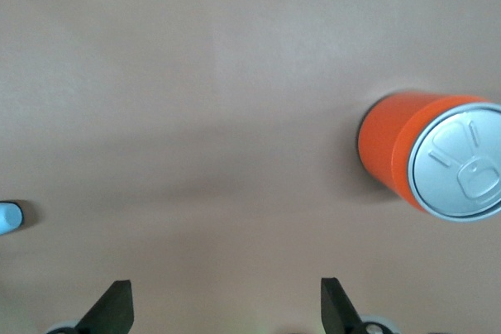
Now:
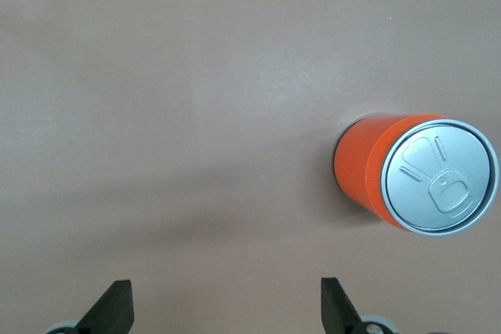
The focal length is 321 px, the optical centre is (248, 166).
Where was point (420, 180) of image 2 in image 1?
[449, 166]
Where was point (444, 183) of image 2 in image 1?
[474, 169]
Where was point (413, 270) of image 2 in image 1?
[431, 247]
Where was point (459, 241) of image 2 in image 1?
[480, 221]
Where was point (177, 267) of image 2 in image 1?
[198, 236]
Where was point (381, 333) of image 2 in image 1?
on the gripper
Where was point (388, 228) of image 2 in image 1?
[408, 205]
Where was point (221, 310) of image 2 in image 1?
[240, 277]
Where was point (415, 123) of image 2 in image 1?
[450, 106]
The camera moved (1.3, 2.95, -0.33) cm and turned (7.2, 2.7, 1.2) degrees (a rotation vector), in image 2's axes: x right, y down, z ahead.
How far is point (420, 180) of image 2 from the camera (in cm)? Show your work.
In image 1: (449, 166)
Lens distortion: small
Without the rotation = (449, 166) rotated by (-7.2, -2.7, -1.2) degrees = (430, 202)
Parallax in y = 202 - 180 = 22 px
Pixels from centre = 202 - 166 = 36 px
Depth = (focal length * move down - pixels from centre * move ahead) / parallax = (321 * 2.95 - 36 * (-0.33)) / 22 = (946.95 - (-11.88)) / 22 = 958.83 / 22 = 43.6 cm
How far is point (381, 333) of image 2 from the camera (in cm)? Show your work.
In image 1: it moves with the camera, so can't triangulate
Depth by eye ≈ 10.7 cm
